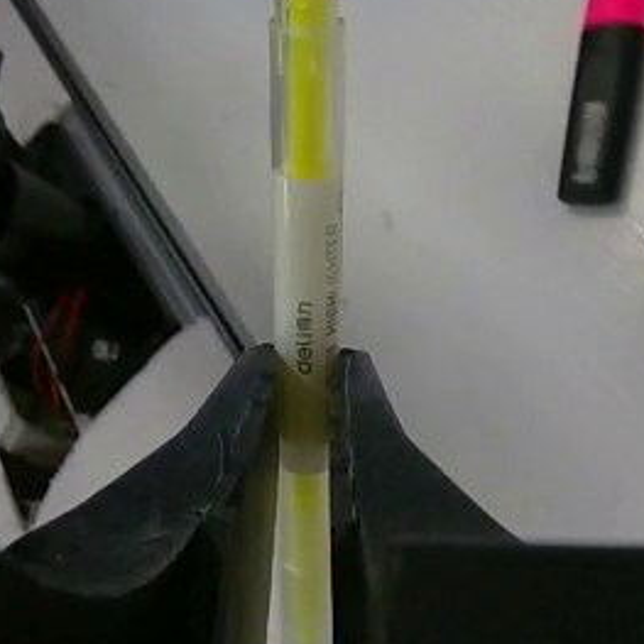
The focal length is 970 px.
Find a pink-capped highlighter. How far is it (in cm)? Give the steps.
Location: (620, 13)
Edges: (576, 74), (641, 86)
Apparent size = sqrt((641 - 576)^2 + (86 - 74)^2) = 66 px
Physical size: about 2.5 cm
Distance = focal length * physical size / apparent size = 970 * 2.5 / 66 = 36.7 cm
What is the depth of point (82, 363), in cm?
49.2
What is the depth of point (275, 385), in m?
0.127
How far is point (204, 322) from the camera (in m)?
0.457
